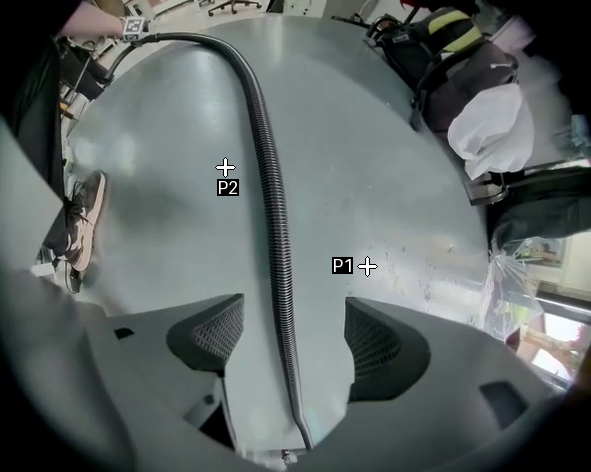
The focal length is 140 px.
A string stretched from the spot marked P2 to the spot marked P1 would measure 35.3 cm.
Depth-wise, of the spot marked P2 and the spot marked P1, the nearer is the spot marked P2.
